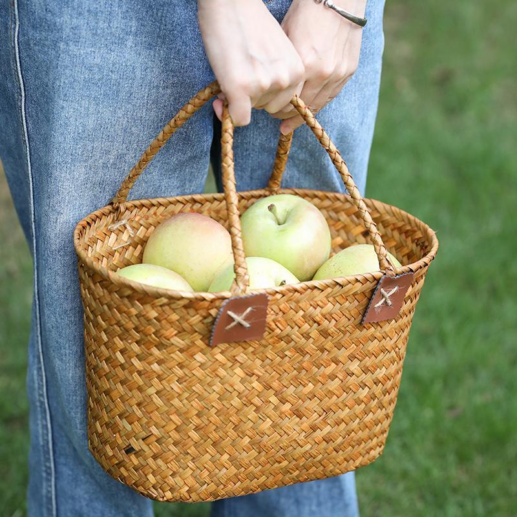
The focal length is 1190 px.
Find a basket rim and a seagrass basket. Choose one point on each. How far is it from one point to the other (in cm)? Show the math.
Basket rim: at (229, 295), depth ≈ 94.4 cm
Seagrass basket: at (238, 374), depth ≈ 98.3 cm
Difference across the image ≈ 6.7 cm
Depth difference = 98.3 − 94.4 = 3.9 cm
Distance = √(difference across the image² + depth difference²) = √(6.7² + 3.9²) = 7.8 cm
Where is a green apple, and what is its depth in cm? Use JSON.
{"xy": [190, 248], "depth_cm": 107.3}
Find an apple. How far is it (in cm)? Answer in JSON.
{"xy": [287, 233], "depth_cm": 108.9}
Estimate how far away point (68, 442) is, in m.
1.146
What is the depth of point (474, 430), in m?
1.511
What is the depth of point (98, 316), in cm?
100.3
